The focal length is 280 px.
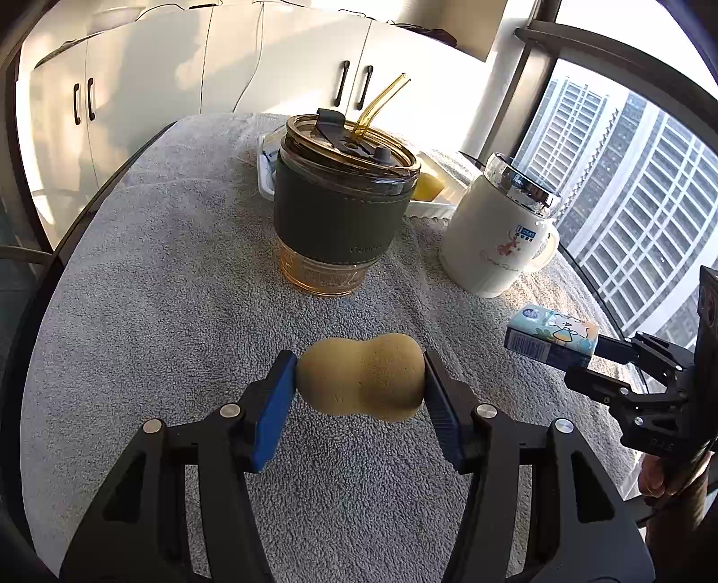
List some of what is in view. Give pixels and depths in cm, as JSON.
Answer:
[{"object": "white mug", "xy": [498, 238], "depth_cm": 20.4}, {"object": "grey towel-covered tabletop", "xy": [157, 292], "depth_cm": 16.7}, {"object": "tan gourd-shaped sponge", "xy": [362, 381], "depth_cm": 10.2}, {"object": "amber tumbler", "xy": [341, 211], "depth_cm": 14.2}]

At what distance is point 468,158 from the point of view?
0.658m

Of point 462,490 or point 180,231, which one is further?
point 180,231

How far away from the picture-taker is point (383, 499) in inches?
4.63

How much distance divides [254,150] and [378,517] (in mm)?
441

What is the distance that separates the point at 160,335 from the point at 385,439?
0.156 m

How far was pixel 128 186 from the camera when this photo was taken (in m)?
0.240

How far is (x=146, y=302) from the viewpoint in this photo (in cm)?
15.9

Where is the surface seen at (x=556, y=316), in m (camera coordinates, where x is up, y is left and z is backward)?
(-0.024, -0.159, -0.178)

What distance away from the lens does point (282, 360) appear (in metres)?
0.108

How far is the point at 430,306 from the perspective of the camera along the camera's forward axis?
0.223 meters

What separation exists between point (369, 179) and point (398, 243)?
14.4 centimetres

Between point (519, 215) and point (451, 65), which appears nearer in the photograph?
point (519, 215)

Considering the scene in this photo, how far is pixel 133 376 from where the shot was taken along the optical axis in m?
0.123

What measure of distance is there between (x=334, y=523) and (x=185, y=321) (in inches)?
6.03

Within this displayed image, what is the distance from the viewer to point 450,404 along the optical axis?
0.263ft

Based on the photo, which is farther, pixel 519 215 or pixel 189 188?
pixel 189 188

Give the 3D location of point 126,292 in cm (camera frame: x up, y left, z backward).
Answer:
(-0.4, 17.5, -15.8)
